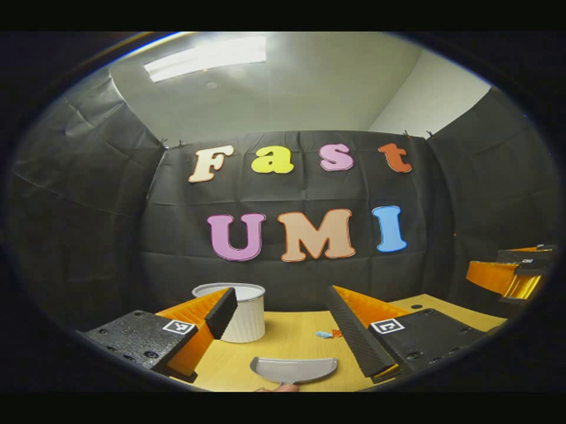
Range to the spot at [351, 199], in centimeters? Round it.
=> 68 cm.
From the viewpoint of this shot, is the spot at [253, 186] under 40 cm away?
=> No
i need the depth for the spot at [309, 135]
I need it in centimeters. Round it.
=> Roughly 75 cm from the viewpoint.
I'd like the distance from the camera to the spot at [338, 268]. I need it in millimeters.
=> Depth: 639 mm.
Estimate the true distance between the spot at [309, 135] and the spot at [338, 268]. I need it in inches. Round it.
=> Somewhere around 25 in.
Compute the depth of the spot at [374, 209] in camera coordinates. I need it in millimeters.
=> 667 mm.
